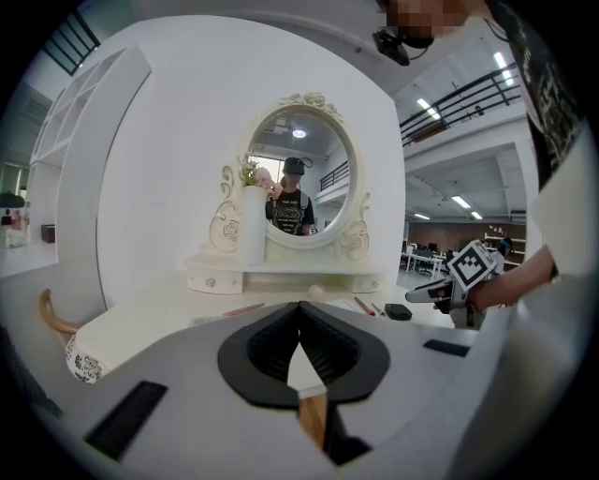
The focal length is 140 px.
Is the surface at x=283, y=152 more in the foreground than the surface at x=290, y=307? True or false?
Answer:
False
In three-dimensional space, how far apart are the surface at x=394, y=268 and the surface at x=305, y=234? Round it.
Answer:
About 58 centimeters
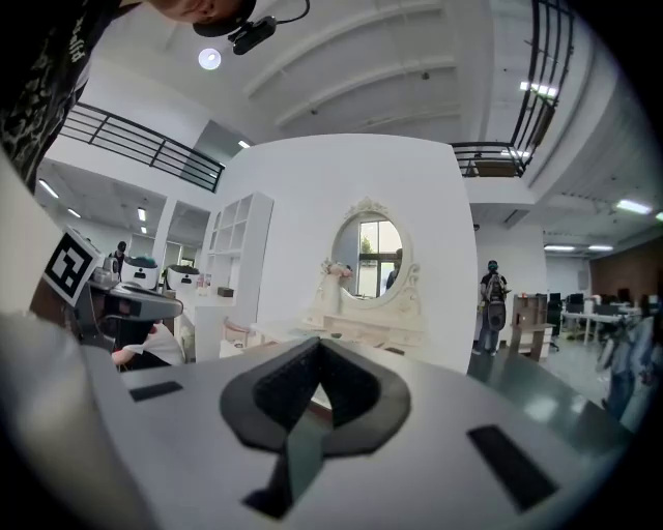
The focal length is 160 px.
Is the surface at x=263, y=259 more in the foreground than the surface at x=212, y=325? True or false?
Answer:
False
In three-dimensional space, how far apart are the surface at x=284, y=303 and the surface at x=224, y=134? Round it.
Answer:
About 477 centimeters
